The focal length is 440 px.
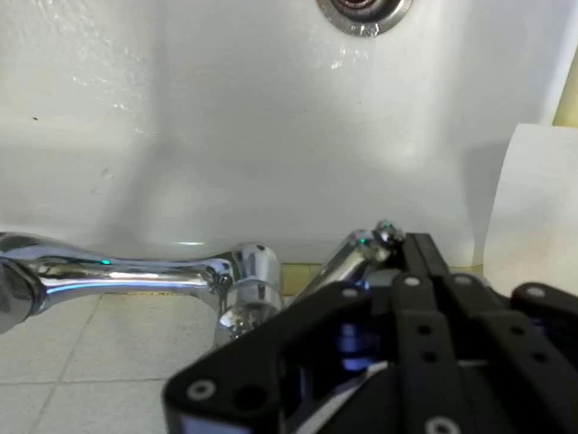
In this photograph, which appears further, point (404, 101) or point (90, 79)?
point (404, 101)

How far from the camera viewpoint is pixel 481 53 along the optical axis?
426 millimetres

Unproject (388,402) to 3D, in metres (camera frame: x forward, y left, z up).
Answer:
(0.082, -0.019, -0.035)

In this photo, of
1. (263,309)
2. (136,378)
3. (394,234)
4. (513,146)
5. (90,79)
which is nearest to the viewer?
(394,234)

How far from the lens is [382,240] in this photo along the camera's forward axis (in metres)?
0.152

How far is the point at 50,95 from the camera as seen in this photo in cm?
45.3

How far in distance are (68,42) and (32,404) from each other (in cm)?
33.1

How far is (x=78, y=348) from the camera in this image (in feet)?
0.950

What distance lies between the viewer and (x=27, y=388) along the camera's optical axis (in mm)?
258

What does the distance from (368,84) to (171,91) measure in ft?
0.683

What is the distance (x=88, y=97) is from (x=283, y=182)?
8.30 inches

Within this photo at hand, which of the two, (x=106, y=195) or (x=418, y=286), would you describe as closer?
(x=418, y=286)

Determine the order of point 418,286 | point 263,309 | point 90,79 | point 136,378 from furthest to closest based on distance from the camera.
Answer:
point 90,79
point 136,378
point 263,309
point 418,286

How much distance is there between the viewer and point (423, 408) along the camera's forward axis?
7.1 cm

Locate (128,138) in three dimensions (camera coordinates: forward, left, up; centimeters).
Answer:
(47.4, 16.4, 8.1)

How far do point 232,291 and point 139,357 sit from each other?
0.424 feet

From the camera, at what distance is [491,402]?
0.082 metres

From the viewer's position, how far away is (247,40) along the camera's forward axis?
45.3cm

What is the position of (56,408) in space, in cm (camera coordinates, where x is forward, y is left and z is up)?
(24.7, 12.2, -10.2)

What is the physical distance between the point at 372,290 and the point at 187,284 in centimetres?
10.5

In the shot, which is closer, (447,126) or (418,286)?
(418,286)

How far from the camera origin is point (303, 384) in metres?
0.104

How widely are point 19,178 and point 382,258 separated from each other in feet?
1.449
